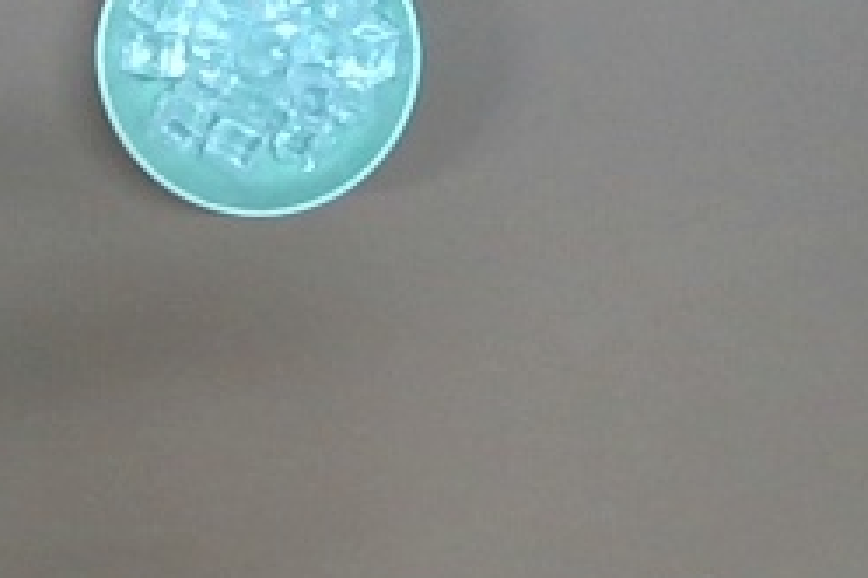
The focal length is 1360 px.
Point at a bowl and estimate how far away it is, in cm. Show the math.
Pixel: (131, 120)
Endpoints: (96, 56), (421, 56)
Apparent size = 421 - 96 = 325 px
Actual size ~ 13.7 cm
Depth = focal length * actual size / apparent size = 1360 * 13.7 / 325 = 57.3 cm
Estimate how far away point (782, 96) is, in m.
0.625
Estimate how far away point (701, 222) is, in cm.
63.4
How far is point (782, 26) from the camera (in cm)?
61.9
